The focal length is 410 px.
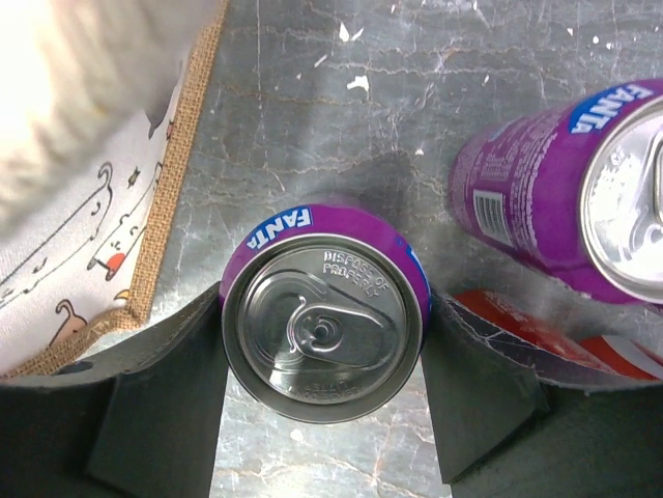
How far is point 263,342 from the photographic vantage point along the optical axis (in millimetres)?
115

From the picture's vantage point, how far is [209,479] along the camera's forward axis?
0.114 metres

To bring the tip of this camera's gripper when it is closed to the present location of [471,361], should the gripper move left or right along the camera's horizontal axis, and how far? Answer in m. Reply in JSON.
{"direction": "right", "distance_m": 0.033}

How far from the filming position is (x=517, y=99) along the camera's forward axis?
20.2 centimetres

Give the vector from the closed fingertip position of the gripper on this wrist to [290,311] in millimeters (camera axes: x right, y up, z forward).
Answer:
(-10, 0, -36)

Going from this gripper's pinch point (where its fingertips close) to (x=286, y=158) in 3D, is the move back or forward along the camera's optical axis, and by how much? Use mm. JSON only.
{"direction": "forward", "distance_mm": 61}

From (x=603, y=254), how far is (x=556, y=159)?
2.8cm

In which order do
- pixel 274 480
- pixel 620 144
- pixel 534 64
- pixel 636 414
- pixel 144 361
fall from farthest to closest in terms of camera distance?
pixel 274 480
pixel 534 64
pixel 620 144
pixel 144 361
pixel 636 414

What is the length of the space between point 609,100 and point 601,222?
0.108 ft

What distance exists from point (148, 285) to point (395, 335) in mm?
160

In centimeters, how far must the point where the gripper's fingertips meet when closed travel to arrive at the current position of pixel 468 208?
7.5

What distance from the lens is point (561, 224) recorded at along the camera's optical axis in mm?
107

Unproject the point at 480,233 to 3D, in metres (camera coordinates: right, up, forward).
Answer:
(0.064, 0.007, 0.174)

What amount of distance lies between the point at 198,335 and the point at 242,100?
5.62 inches

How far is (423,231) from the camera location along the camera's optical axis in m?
0.216

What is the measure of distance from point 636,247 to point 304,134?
0.152 meters

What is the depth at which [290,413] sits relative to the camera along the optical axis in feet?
0.381

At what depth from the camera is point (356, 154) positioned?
209 millimetres

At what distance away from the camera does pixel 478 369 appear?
0.286 feet

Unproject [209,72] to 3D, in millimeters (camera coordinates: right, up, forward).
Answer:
(-61, 89, 201)

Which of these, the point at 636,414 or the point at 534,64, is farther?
the point at 534,64

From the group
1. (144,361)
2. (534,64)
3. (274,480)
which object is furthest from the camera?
(274,480)

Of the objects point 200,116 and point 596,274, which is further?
point 200,116

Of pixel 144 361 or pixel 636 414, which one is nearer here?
pixel 636 414

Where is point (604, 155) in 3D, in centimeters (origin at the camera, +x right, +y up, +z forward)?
(6.8, 2.4, 10.0)

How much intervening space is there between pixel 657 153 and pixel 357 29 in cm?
14.6

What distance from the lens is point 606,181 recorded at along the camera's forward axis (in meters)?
0.101
